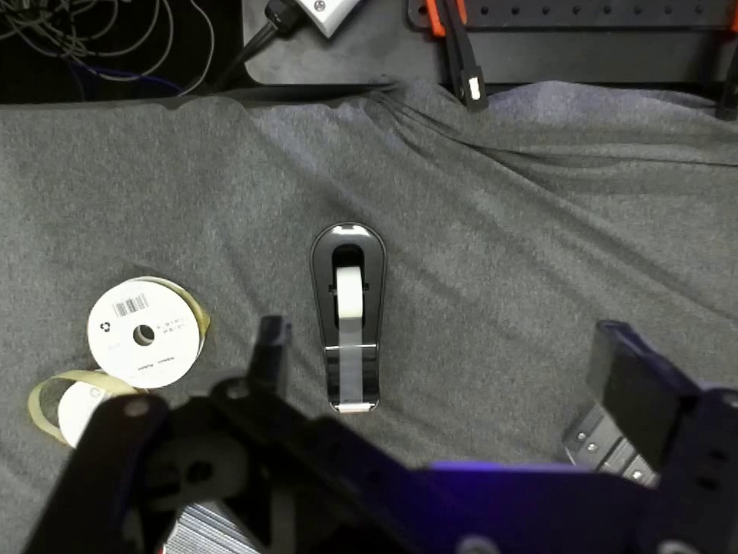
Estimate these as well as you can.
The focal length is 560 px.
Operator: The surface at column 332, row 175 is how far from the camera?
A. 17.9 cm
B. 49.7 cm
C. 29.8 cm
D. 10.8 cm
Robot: B
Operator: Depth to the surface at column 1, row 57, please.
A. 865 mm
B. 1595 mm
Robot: A
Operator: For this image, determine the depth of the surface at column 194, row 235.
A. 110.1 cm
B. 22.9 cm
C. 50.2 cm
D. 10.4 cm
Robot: C
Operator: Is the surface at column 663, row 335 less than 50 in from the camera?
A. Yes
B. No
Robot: A
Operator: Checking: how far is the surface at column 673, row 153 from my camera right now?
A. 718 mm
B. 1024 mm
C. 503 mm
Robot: C
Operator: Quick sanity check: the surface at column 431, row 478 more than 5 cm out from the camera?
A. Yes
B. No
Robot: A
